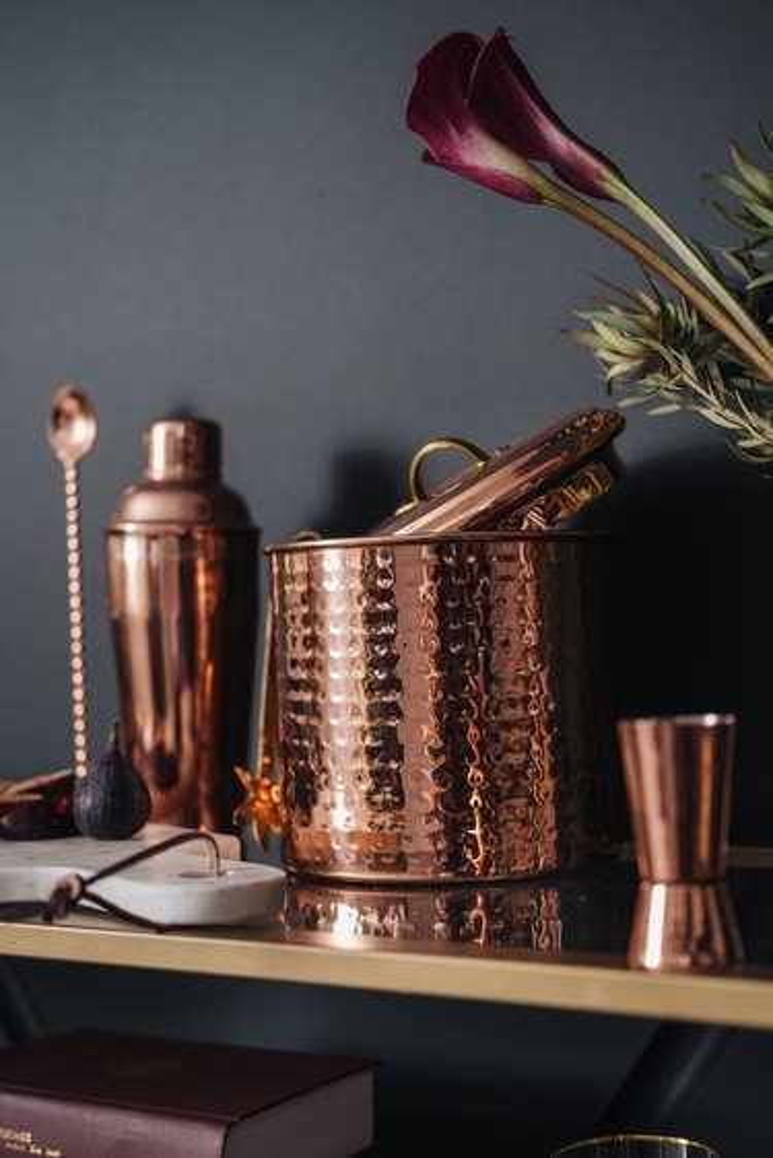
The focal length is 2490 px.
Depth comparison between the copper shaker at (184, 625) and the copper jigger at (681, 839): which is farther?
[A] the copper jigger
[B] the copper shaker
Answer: [B]
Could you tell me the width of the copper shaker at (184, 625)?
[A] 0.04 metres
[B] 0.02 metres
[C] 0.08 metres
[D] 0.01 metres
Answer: [C]
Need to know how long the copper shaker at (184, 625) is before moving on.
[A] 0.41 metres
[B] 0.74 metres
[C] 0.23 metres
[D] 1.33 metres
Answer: [C]
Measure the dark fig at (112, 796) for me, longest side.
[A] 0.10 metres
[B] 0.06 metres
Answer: [B]
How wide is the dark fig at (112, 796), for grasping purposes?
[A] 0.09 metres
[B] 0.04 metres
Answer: [B]
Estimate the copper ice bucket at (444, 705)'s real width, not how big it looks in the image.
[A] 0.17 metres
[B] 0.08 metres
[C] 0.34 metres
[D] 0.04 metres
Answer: [A]
